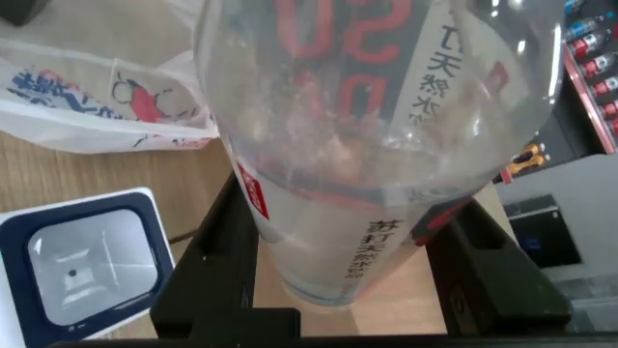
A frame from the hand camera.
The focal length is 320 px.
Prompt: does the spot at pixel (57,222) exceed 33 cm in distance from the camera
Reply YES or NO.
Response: NO

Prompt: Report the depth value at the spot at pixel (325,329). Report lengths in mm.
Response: 464 mm

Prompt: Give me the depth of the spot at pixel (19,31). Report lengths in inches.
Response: 11.0 in

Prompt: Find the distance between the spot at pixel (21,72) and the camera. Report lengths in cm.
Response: 26.6 cm

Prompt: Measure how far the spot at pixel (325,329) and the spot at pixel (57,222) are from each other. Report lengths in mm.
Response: 384 mm

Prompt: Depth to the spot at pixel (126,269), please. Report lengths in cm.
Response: 21.1 cm

